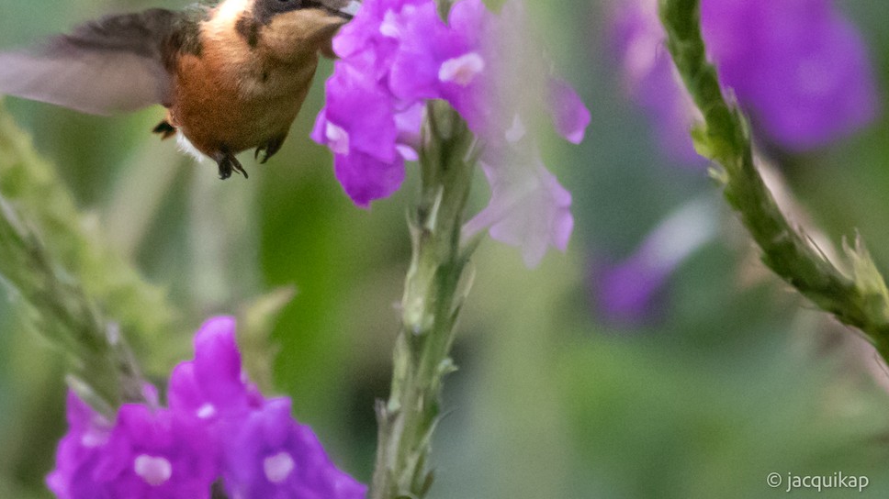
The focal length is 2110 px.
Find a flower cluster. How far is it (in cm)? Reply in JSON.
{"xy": [457, 76], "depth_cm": 26.6}
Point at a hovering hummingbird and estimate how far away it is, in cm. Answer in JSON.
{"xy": [207, 53], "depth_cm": 34.4}
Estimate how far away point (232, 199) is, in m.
0.39
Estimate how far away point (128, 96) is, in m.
0.35
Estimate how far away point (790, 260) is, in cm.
27.5
